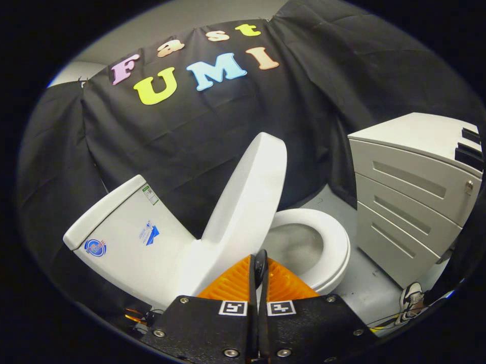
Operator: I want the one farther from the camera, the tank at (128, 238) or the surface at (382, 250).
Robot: the surface at (382, 250)
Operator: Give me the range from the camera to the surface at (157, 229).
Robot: 368 millimeters
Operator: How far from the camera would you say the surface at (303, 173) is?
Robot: 1111 millimeters
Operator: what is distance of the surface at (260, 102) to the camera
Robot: 961 millimeters
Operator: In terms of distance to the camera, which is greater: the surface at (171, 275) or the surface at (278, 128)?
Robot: the surface at (278, 128)
